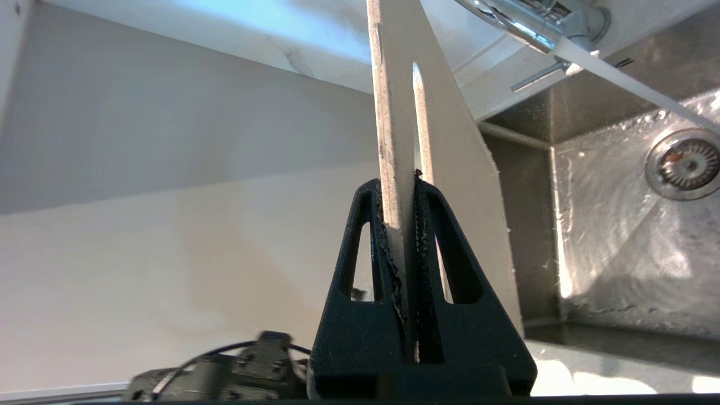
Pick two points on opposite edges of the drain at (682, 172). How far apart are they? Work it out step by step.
Real size ≈ 11.2 cm
Edges: (682, 130), (682, 199)
Size in the image = 199 − 130 = 69 px
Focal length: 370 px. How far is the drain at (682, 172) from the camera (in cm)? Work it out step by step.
Depth = focal length × real size ÷ size in the image = 370 × 11.2 ÷ 69 = 60.1 cm
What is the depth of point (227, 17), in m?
0.59
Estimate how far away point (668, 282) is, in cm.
57.2
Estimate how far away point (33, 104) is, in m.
0.54
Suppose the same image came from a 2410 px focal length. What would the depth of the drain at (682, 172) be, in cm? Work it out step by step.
Depth = focal length × real size ÷ size in the image = 2410 × 11.2 ÷ 69 = 391.2 cm
